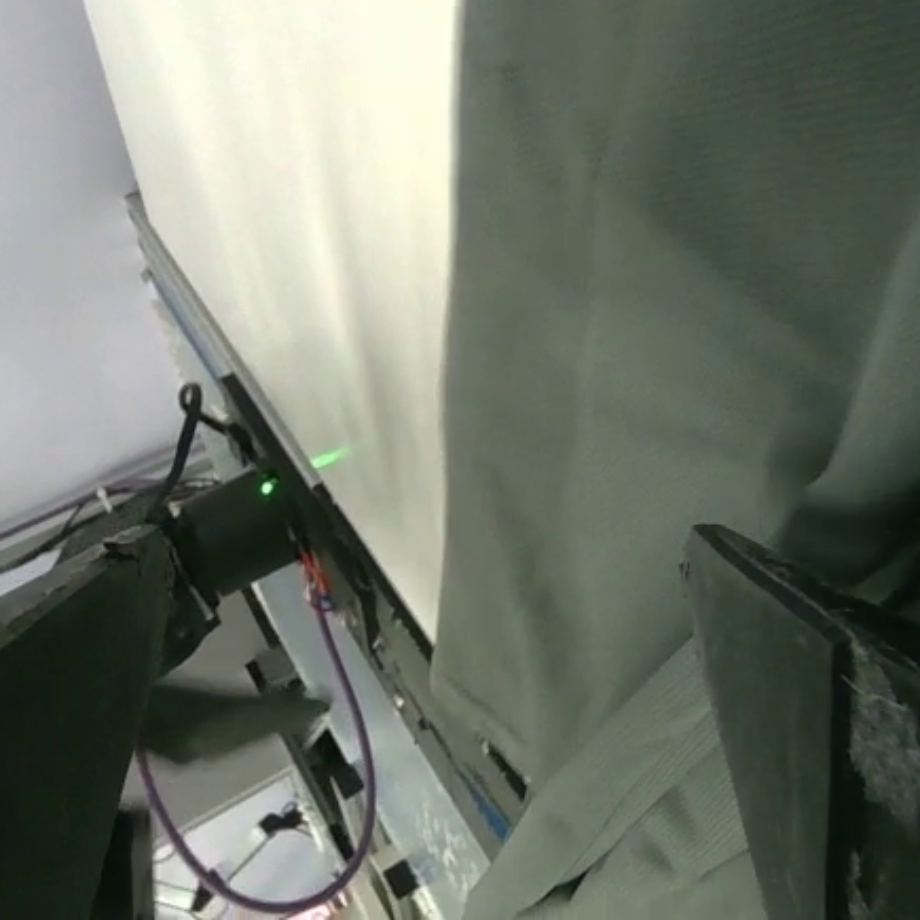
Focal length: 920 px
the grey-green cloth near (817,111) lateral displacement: right by 0.05 meters
